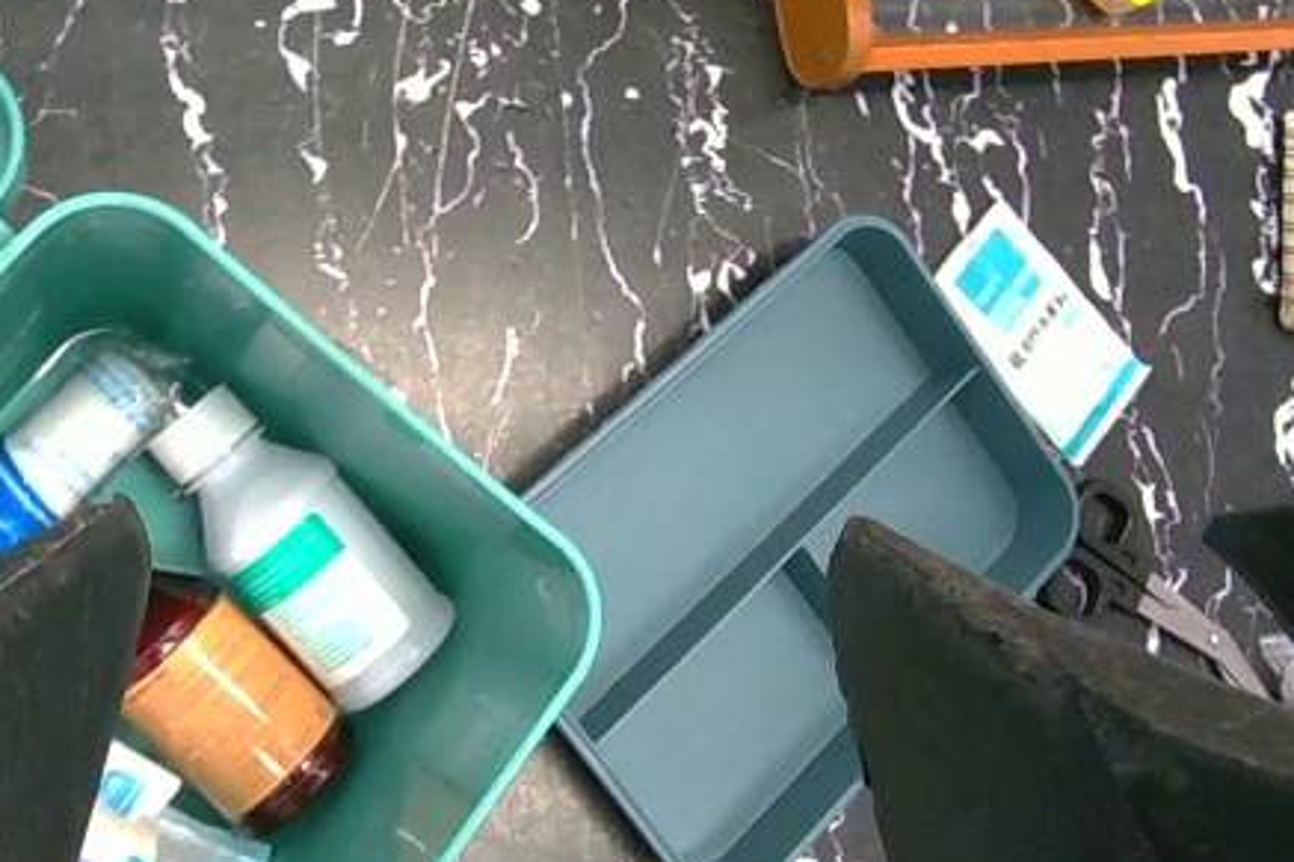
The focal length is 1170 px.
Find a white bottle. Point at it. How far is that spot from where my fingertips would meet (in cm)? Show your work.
Where the fingertips would meet: pixel (479, 538), depth: about 14.9 cm
White bottle: pixel (294, 543), depth: about 32.5 cm
Ahead = object depth - fingertip depth = 32.5 - 14.9 = 17.6 cm
Right of the fingertips: about -5.4 cm
Down from the fingertips: about 2.4 cm
Distance = sqrt(ahead^2 + right^2 + down^2) = sqrt(17.6^2 + (-5.4)^2 + 2.4^2) = 18.6 cm
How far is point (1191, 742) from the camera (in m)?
0.076
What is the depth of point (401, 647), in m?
0.334
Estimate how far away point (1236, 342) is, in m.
0.518
